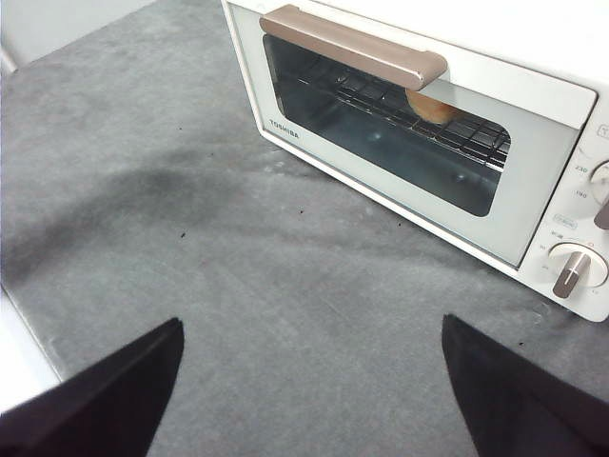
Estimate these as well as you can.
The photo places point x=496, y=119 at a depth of 25.7 cm.
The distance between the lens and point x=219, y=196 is 47.0 cm.
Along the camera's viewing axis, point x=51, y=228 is 46.9 cm out.
